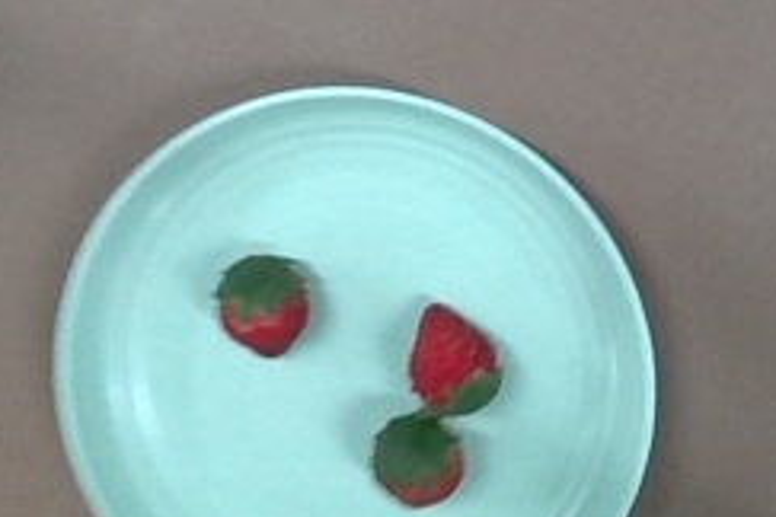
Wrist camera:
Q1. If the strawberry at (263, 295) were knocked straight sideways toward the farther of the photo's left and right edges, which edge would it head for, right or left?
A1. right

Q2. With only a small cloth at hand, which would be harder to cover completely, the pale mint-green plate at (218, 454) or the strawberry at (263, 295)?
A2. the pale mint-green plate

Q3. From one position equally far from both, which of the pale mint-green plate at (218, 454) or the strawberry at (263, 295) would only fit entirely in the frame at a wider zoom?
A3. the pale mint-green plate

